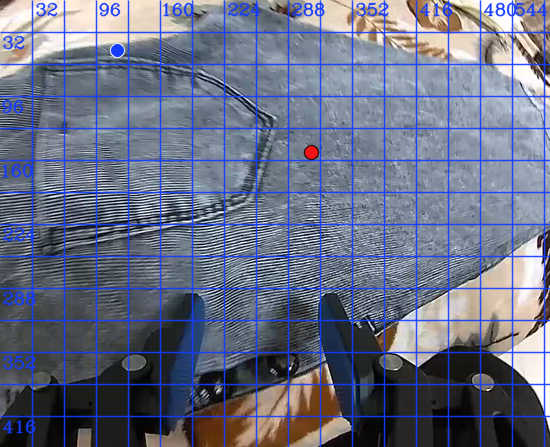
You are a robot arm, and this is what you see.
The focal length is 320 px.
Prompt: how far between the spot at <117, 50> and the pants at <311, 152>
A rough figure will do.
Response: approx. 13 cm

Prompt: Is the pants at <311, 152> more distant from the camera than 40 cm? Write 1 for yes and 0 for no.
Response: 0

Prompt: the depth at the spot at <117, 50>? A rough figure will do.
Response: approx. 15 cm

